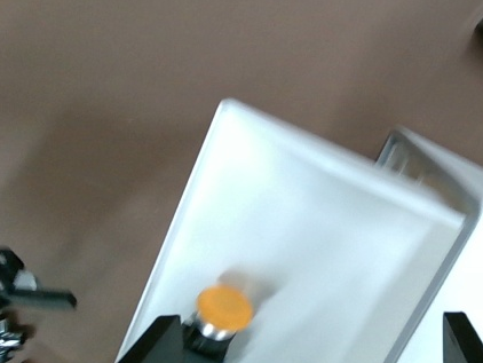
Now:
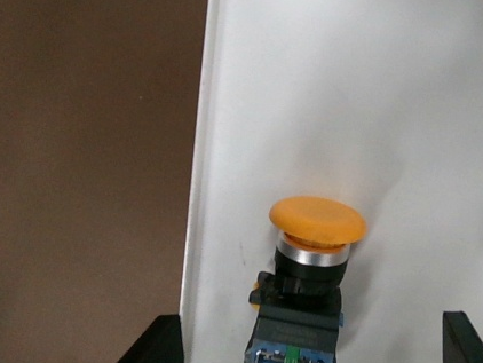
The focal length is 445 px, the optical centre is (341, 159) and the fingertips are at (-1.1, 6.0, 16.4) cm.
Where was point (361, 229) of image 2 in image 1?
[246, 320]
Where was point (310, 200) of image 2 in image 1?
[224, 294]
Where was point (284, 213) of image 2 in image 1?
[205, 301]
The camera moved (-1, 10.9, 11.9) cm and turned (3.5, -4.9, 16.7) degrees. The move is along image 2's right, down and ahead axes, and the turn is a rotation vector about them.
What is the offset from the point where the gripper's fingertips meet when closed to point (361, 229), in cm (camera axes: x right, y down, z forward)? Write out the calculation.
In image 1: (246, 320)
Lens distortion: small
Without the rotation = (246, 320) rotated by (-3.5, 4.9, -16.7) degrees = (337, 365)
Parallax in y = 365 - 229 = 136 px
Pixels from centre = 365 - 159 = 206 px
Depth = (focal length * move down - pixels from centre * move ahead) / parallax = (445 * 10.9 - 206 * 11.9) / 136 = (4850.5 - 2451.4) / 136 = 2399.1 / 136 = 17.6 cm
Right of the camera = (x - centre x) * depth / focal length = (361 - 341) * 17.6 / 445 = 0.8 cm
Down from the camera = (y - centre y) * depth / focal length = (229 - 159) * 17.6 / 445 = 2.8 cm
Offset = (right, down, depth) - fingertips = (0.8, 2.8, 17.6) - (-1.1, 6.0, 16.4) = (1.9, -3.2, 1.2) cm
Between the fingers? no
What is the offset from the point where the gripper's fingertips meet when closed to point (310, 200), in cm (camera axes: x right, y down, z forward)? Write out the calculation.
In image 1: (224, 294)
Lens distortion: small
Without the rotation = (224, 294) rotated by (-3.5, 4.9, -16.7) degrees = (309, 345)
Parallax in y = 345 - 200 = 145 px
Pixels from centre = 345 - 159 = 186 px
Depth = (focal length * move down - pixels from centre * move ahead) / parallax = (445 * 10.9 - 186 * 11.9) / 145 = (4850.5 - 2213.4) / 145 = 2637.1 / 145 = 18.2 cm
Right of the camera = (x - centre x) * depth / focal length = (310 - 341) * 18.2 / 445 = -1.3 cm
Down from the camera = (y - centre y) * depth / focal length = (200 - 159) * 18.2 / 445 = 1.7 cm
Offset = (right, down, depth) - fingertips = (-1.3, 1.7, 18.2) - (-1.1, 6.0, 16.4) = (-0.2, -4.3, 1.8) cm
Between the fingers? no
